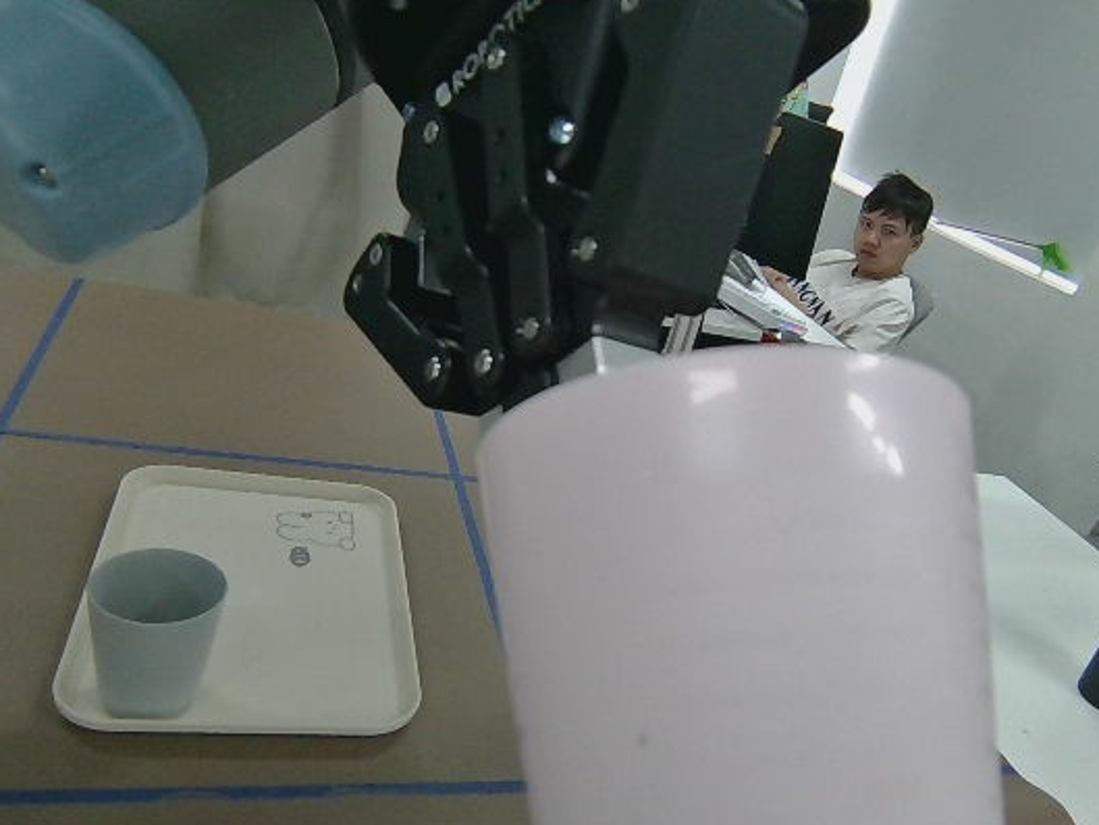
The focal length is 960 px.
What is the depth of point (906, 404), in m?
0.13
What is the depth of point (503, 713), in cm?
67.9
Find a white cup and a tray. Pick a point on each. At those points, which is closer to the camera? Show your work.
White cup: at (156, 597), depth ~ 60.2 cm
Tray: at (312, 657), depth ~ 67.7 cm
Compare the depths: 60.2 < 67.7
Answer: white cup
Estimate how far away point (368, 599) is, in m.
0.75
